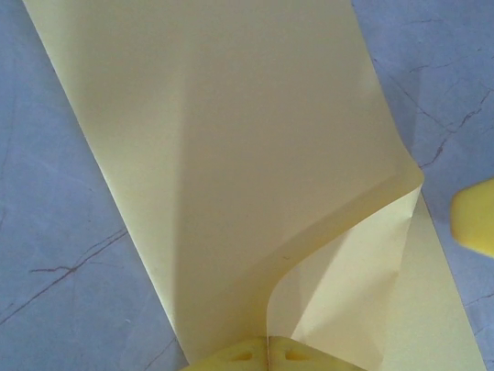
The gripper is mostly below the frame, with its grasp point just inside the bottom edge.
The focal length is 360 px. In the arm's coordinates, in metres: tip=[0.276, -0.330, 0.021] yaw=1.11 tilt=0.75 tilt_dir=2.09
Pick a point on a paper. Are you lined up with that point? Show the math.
Paper: pixel (236, 123)
Spot straight below the gripper: (263, 355)
Error right in the picture ~ -0.010 m
Error up in the picture ~ 0.062 m
Picture right, in the arm's axes = (cos(yaw), sin(yaw)) = (cos(1.11), sin(1.11)) = (0.445, 0.896)
Picture up, in the arm's axes = (-sin(yaw), cos(yaw)) = (-0.896, 0.445)
Move = error right * picture right + error up * picture up = -0.010 * (0.445, 0.896) + 0.062 * (-0.896, 0.445) = (-0.060, 0.019) m
Target = tip + move = (0.276, -0.330) + (-0.060, 0.019) = (0.216, -0.311) m
Distance to move = sqrt((-0.060)**2 + 0.019**2) = 0.063 m
Lined up (within 0.02 m)? 0.063 >= 0.02, so no
